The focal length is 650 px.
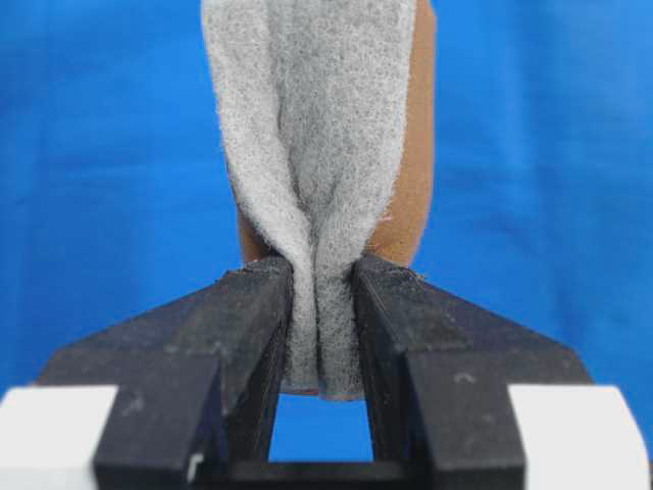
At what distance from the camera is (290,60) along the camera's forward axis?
13.7 centimetres

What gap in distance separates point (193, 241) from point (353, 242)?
0.214m

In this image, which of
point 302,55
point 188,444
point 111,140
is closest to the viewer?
point 188,444

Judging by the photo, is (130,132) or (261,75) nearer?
(261,75)

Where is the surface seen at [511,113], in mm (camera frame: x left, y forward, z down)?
(-104, 344, -67)

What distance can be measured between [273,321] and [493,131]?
0.833ft

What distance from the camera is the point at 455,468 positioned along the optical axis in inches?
2.62

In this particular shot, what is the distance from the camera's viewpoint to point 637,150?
332 mm

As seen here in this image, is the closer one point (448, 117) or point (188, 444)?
point (188, 444)

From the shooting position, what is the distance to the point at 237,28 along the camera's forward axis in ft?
0.447

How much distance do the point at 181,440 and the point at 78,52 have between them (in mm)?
362

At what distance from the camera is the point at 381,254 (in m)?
0.156

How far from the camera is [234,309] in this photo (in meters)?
0.105

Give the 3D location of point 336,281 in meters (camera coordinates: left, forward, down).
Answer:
(-0.005, 0.147, 0.009)

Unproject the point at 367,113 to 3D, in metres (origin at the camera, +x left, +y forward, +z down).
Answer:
(-0.011, 0.132, -0.026)

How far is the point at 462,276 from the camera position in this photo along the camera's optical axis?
32.4cm

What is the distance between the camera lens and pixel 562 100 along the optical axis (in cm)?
34.4

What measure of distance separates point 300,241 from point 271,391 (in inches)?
1.35

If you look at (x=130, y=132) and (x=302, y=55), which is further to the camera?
(x=130, y=132)

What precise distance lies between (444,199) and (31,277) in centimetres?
22.3

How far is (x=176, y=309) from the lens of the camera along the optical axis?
11.1 cm

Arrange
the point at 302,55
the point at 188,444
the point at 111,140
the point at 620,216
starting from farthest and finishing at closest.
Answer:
the point at 111,140
the point at 620,216
the point at 302,55
the point at 188,444
